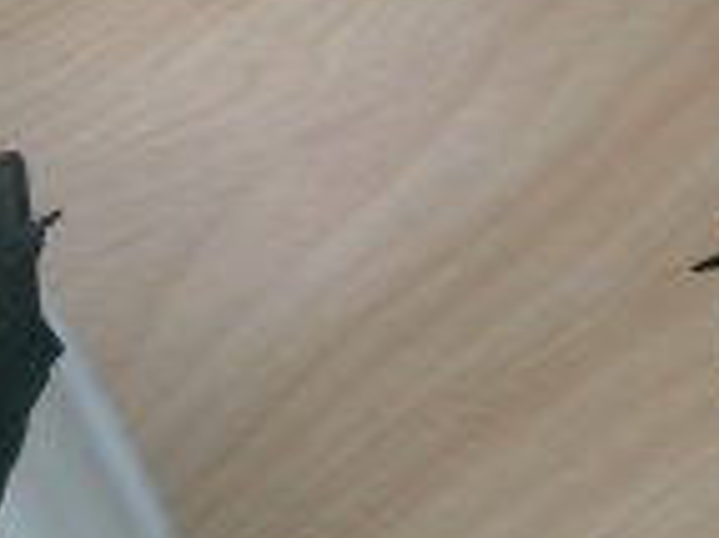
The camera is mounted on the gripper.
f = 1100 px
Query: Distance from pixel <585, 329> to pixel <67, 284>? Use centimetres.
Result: around 12.2 cm
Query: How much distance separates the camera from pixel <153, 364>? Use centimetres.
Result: around 24.4 cm
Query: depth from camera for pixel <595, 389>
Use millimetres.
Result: around 259 mm
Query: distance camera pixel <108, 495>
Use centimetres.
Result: around 23.3 cm
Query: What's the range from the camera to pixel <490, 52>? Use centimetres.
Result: around 28.9 cm
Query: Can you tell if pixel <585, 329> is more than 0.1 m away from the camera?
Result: yes
